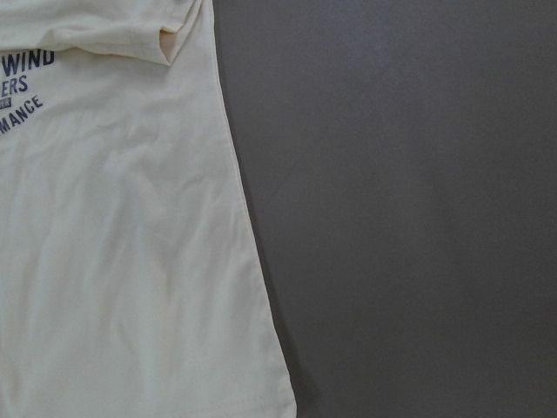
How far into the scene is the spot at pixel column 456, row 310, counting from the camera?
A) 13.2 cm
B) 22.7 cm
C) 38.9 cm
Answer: B) 22.7 cm
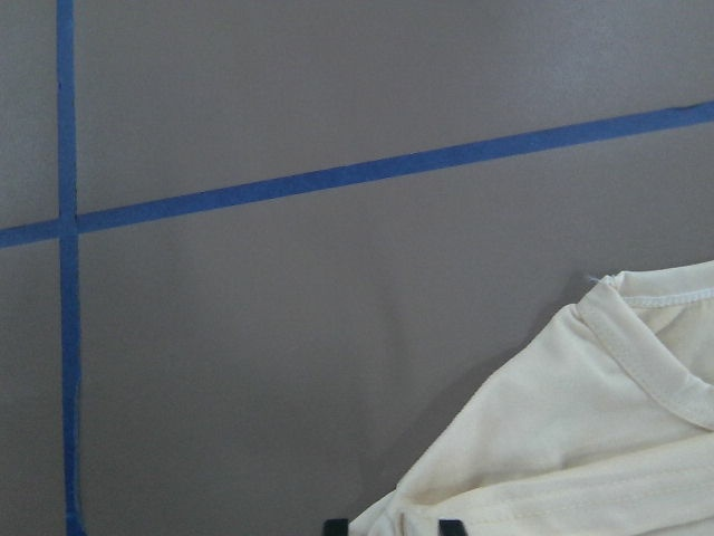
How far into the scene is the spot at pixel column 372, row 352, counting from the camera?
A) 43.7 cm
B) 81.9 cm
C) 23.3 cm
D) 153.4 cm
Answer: C) 23.3 cm
